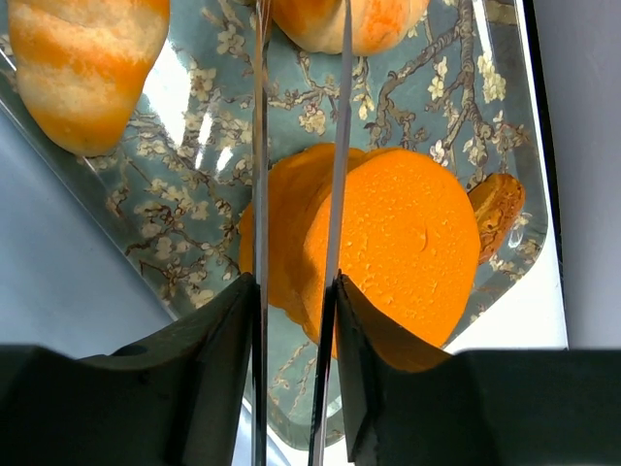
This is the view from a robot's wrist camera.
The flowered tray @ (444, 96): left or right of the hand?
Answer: Right.
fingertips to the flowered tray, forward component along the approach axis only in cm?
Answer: 17.5 centimeters.
